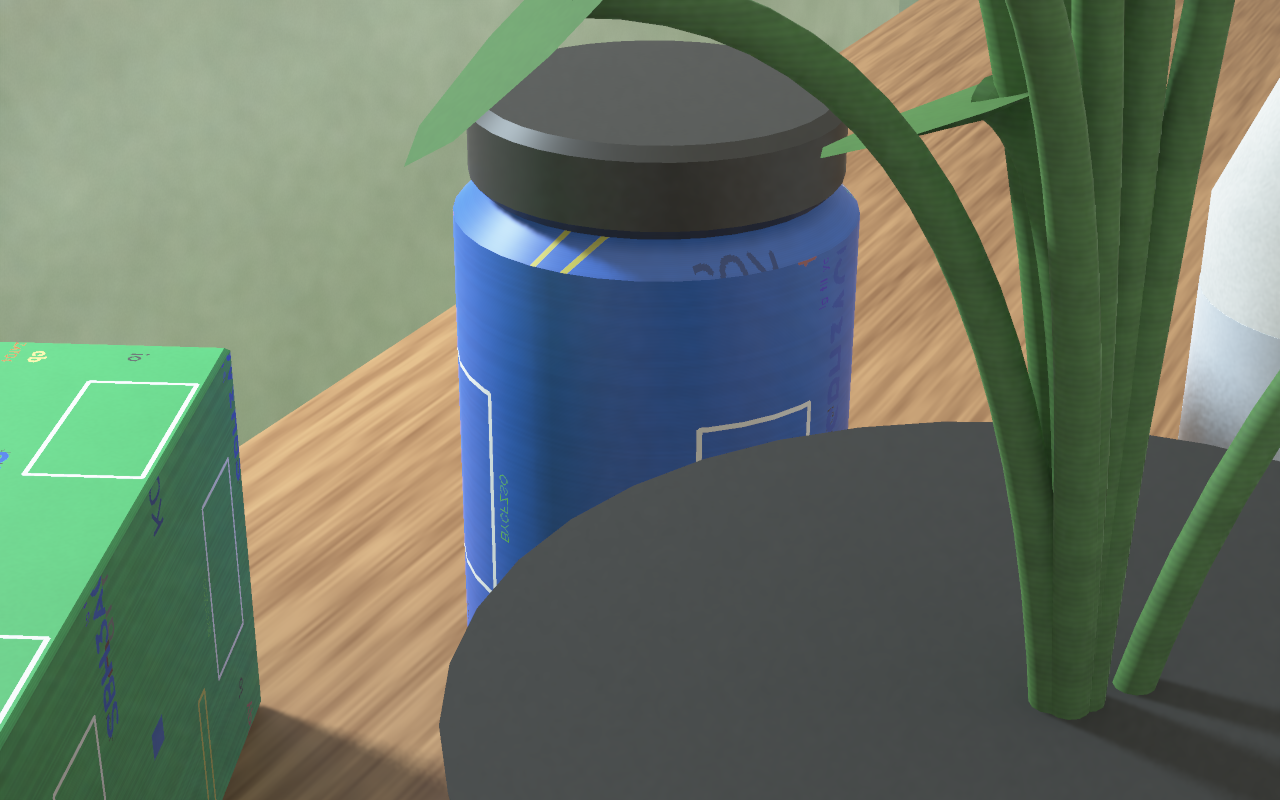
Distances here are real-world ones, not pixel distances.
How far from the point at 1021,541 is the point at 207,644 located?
19.2cm

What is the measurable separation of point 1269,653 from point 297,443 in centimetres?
31.4

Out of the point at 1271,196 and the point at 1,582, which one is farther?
the point at 1271,196

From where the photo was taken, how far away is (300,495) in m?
0.456

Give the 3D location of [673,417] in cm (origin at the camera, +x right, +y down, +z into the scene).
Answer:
(0.5, 0.3, 31.9)

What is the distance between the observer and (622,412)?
0.320 metres

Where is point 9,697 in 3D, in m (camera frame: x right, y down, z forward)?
(-0.078, 0.037, 0.253)

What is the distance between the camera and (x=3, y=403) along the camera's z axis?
0.329 metres

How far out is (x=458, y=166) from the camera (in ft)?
3.234

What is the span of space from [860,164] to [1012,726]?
19.23 inches

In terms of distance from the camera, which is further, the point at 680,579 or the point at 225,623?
the point at 225,623

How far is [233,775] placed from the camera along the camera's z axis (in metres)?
0.362

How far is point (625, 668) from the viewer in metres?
0.197

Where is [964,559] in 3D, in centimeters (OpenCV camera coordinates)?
(3.4, 1.7, 21.6)

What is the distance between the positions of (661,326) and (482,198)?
4.0 cm

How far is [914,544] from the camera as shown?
0.219 m

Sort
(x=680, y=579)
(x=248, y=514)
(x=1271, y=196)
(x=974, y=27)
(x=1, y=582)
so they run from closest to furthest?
(x=680, y=579)
(x=1, y=582)
(x=1271, y=196)
(x=248, y=514)
(x=974, y=27)

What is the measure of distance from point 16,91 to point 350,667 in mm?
386

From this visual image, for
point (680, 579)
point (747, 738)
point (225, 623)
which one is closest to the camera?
point (747, 738)

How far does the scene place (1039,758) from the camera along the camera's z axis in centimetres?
18.4

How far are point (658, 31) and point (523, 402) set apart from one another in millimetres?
855

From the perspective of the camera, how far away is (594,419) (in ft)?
1.054

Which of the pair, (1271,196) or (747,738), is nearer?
(747,738)
